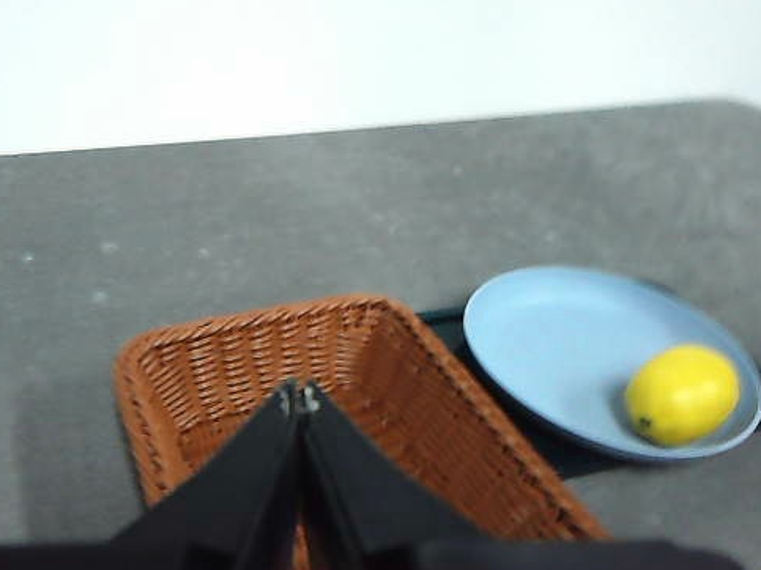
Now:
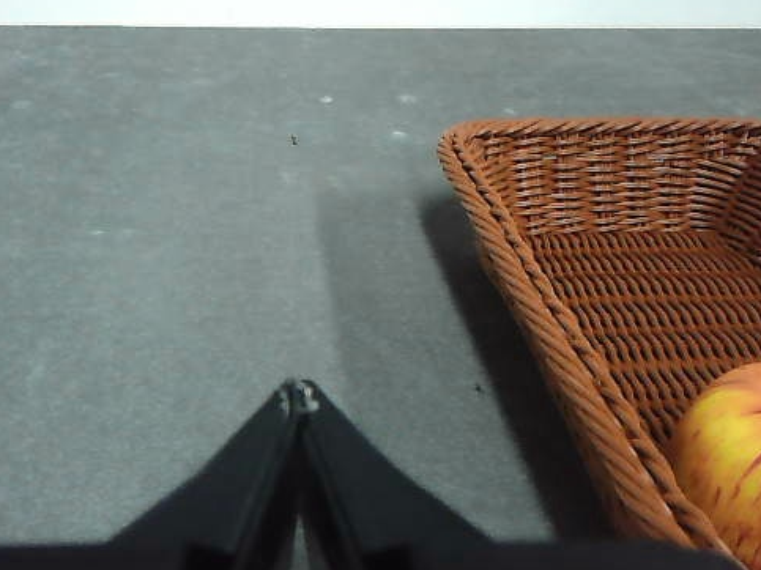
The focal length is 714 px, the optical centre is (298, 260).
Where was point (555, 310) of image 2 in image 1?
out of view
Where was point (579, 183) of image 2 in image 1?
[246, 368]
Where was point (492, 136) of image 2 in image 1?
[166, 345]
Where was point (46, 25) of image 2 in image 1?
out of view
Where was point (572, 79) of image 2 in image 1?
[260, 204]
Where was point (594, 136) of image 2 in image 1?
[253, 328]
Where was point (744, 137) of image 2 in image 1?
[367, 311]
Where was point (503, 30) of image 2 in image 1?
[202, 143]
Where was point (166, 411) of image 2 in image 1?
out of view
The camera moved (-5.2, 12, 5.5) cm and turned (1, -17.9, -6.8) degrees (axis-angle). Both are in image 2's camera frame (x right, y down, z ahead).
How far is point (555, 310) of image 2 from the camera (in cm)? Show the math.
In image 1: out of view, so can't triangulate
Depth ≈ 24.4 cm
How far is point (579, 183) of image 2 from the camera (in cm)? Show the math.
In image 1: (246, 368)
Lens distortion: small
Without the rotation = (246, 368) rotated by (-1, 17.9, 6.8) degrees = (458, 390)
Shift in y = 390 - 183 = 207 px
Pixels from centre = 390 - 260 = 130 px
Depth = (focal length * move down - pixels from centre * move ahead) / shift = (714 * 12 - 130 * 5.5) / 207 = (8568 - 715) / 207 = 7853 / 207 = 37.9 cm
